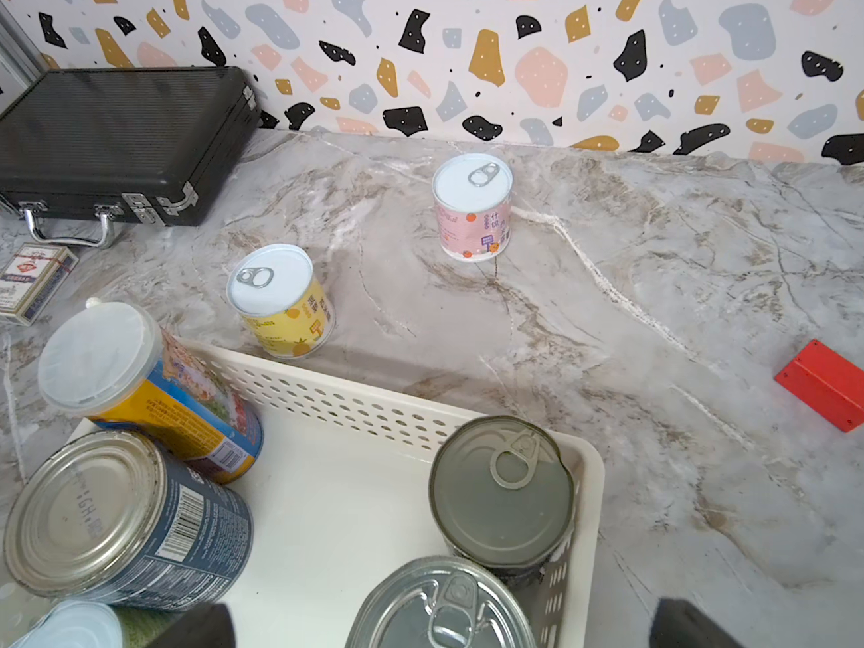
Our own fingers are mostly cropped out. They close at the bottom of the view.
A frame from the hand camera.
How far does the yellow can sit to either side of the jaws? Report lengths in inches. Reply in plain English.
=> 5.3 in to the left or so.
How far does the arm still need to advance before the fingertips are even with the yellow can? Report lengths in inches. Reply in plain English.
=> The yellow can is 11.3 in ahead.
